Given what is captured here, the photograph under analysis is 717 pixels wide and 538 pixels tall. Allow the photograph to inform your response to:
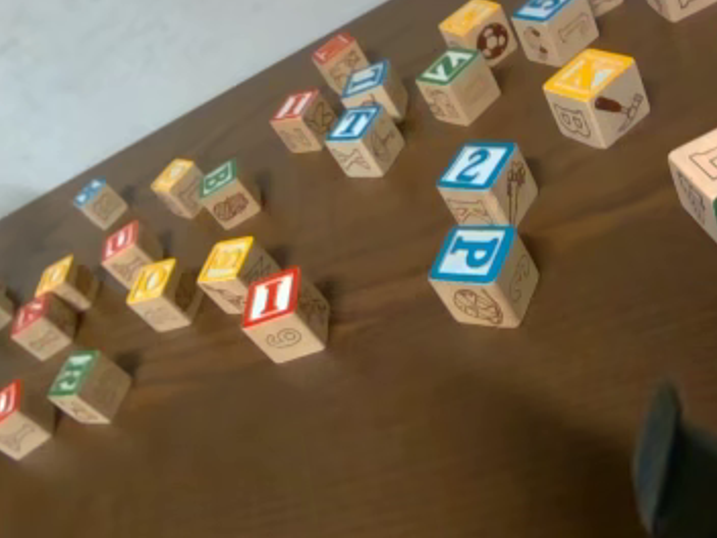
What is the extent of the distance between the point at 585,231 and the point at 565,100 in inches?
2.57

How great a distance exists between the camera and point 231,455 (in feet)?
1.006

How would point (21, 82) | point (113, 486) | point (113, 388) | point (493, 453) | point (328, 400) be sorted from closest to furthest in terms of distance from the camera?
point (493, 453)
point (328, 400)
point (113, 486)
point (113, 388)
point (21, 82)

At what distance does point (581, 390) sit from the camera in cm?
24.6

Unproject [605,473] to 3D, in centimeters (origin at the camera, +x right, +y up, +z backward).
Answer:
(7.9, -6.6, -22.3)

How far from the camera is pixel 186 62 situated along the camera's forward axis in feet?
1.926

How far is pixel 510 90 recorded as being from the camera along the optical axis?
0.387m

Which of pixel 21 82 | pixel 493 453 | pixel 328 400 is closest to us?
pixel 493 453

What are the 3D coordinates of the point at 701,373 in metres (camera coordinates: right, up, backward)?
(0.112, -0.034, -0.230)

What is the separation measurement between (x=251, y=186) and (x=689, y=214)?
0.262 m

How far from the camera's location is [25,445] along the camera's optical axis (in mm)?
382

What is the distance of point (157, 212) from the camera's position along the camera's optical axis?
1.689 ft

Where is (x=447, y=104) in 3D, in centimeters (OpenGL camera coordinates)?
(4.9, 9.4, -38.1)

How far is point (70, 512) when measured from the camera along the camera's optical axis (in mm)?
334

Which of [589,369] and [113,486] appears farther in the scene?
[113,486]

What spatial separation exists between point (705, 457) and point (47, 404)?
0.399 meters

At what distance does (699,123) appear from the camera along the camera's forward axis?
0.302 m

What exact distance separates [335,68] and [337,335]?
0.226 metres

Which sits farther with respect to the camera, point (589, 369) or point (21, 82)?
point (21, 82)

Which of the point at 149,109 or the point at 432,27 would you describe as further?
the point at 149,109

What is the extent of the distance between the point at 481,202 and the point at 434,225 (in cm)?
4.5

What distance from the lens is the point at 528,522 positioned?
224mm

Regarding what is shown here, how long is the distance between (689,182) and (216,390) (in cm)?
23.4
